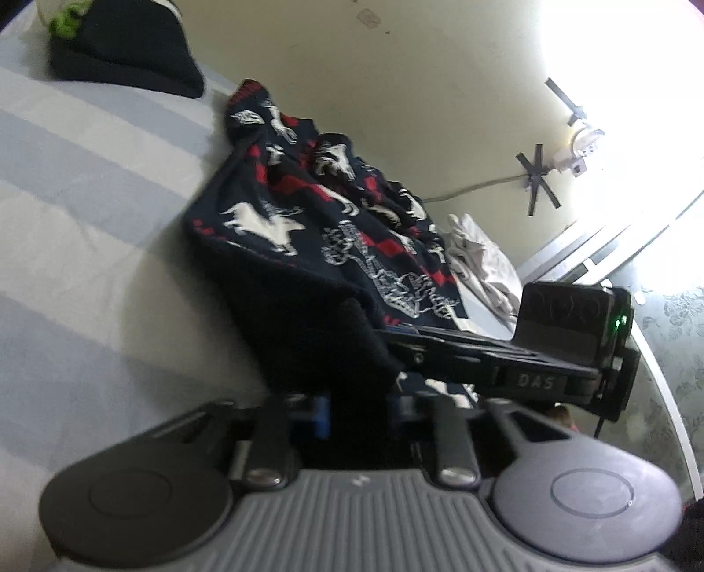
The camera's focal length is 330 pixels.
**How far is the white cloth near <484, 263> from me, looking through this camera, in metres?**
It's roughly 0.549 m from the lens.

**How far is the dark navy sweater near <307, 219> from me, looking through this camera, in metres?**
It's roughly 0.276 m from the lens.

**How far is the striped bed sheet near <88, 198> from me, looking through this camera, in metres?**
It's roughly 0.138 m from the lens.

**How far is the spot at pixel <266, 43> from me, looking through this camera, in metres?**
It's roughly 0.379 m from the lens.

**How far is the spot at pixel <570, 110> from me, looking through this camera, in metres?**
It's roughly 0.518 m from the lens.

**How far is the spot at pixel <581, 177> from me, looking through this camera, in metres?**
It's roughly 0.655 m from the lens.

